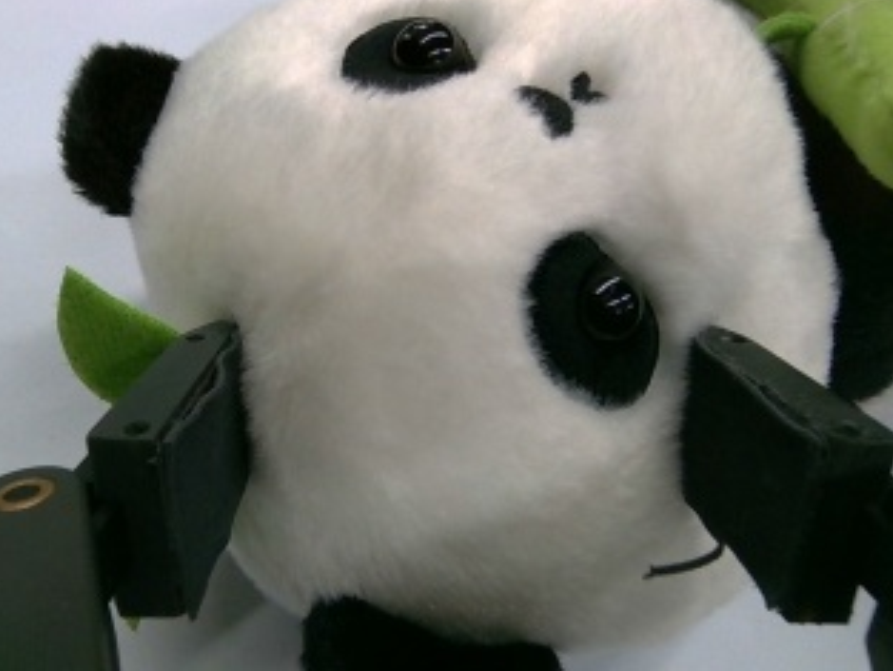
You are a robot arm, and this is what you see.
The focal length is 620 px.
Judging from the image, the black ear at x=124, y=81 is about 0.024 m long.
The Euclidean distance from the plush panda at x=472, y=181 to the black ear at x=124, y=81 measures 0.058 m.
